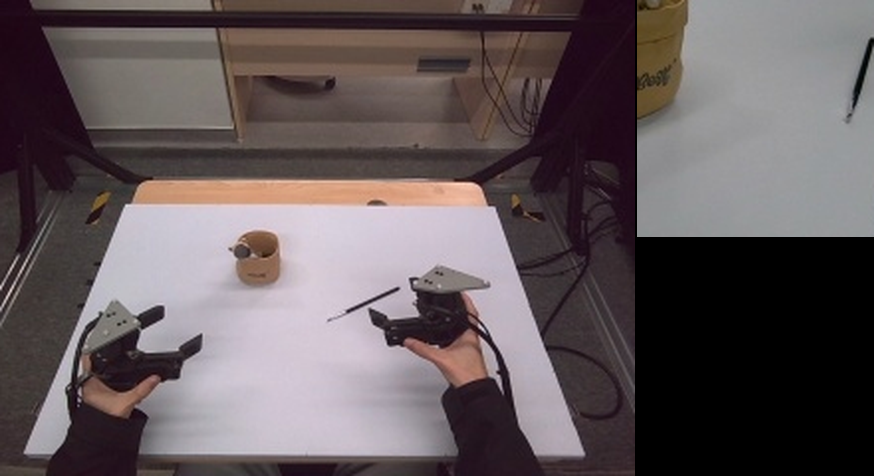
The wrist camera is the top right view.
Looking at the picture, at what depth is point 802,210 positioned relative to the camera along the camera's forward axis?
0.25 m

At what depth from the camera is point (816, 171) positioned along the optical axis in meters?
0.28

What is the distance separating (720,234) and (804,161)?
0.09 meters

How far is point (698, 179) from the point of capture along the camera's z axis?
9.88 inches

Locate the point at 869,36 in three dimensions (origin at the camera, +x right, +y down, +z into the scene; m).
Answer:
(0.108, -0.080, 0.465)

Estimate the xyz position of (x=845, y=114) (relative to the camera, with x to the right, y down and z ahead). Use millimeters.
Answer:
(64, -2, 341)

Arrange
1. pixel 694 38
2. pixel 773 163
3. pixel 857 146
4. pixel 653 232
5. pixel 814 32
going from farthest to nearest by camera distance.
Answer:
1. pixel 814 32
2. pixel 694 38
3. pixel 857 146
4. pixel 773 163
5. pixel 653 232

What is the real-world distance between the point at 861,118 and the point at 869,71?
7.8cm

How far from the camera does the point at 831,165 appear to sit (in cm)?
28.9

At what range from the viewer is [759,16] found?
457 mm

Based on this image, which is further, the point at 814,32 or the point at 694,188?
the point at 814,32

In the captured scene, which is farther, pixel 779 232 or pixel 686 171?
pixel 686 171

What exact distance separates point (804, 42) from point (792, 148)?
161 millimetres

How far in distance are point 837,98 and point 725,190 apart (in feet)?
0.47

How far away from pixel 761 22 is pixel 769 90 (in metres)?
0.12

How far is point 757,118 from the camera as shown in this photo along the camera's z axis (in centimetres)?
31.3

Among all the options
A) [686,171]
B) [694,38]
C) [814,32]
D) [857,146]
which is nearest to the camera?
[686,171]

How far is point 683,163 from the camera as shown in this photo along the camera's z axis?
259mm

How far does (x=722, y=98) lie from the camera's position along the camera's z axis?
324 mm

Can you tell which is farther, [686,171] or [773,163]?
[773,163]

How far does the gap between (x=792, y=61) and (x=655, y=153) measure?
0.575ft

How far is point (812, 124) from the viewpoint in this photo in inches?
12.67

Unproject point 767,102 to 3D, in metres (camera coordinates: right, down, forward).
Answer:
(0.007, -0.011, 0.333)
